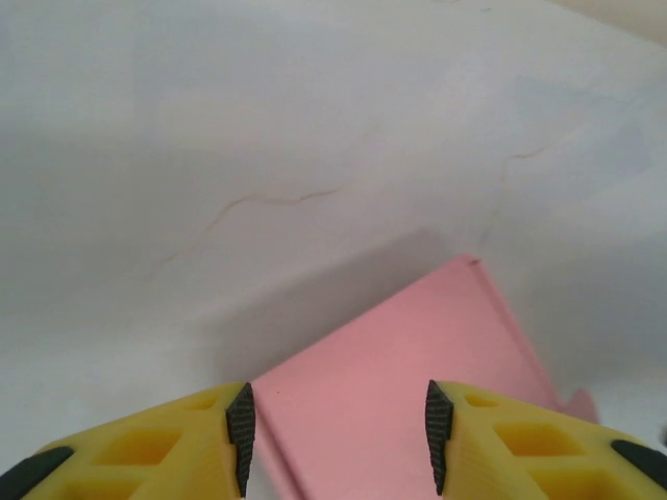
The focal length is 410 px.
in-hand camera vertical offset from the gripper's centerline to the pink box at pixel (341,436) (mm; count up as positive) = -75
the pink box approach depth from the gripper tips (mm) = 53
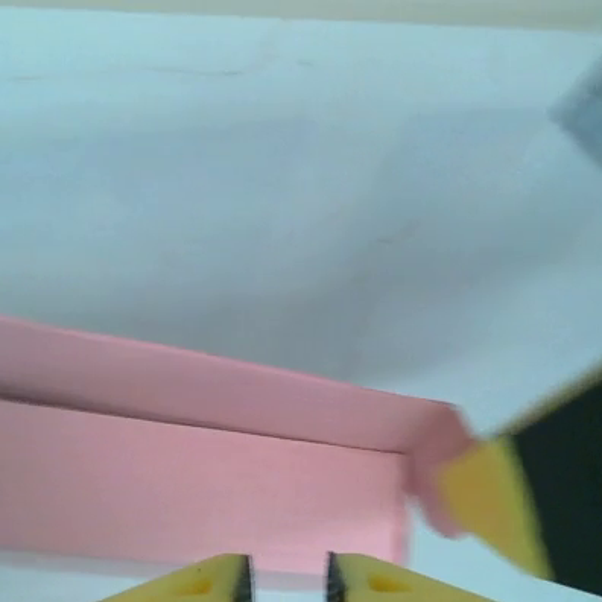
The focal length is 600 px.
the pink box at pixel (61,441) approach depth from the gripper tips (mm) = 71
